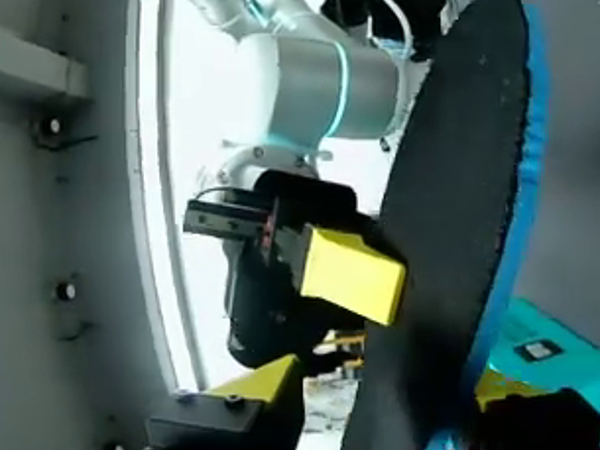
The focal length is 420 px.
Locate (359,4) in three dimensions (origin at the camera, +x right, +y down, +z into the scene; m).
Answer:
(0.248, -1.048, 1.771)

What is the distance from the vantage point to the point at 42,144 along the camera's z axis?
2780 mm

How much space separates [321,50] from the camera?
1.208 ft

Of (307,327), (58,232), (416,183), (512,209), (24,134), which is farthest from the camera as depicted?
(58,232)

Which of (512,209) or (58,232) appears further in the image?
(58,232)

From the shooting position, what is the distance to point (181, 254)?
3395 millimetres

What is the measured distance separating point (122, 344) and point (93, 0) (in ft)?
9.334

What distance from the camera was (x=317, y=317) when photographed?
0.254 metres

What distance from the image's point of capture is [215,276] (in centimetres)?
337.7

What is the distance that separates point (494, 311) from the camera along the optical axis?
8.1cm

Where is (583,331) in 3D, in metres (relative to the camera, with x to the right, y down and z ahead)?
(0.365, 0.148, 0.442)

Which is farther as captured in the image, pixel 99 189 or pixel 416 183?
pixel 99 189

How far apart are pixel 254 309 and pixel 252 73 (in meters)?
0.220

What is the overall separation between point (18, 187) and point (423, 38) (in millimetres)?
2823

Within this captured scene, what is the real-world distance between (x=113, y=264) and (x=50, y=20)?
2028 mm

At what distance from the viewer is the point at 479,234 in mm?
91

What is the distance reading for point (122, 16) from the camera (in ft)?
9.480

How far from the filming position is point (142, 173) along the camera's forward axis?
9.737ft

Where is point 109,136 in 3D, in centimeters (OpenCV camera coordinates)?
(-152.7, -66.0, 298.6)

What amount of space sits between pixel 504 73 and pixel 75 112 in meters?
3.540

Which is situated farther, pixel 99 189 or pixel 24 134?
pixel 99 189

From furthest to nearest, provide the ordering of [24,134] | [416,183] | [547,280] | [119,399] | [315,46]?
[119,399]
[24,134]
[547,280]
[315,46]
[416,183]

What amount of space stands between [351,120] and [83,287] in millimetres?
3335
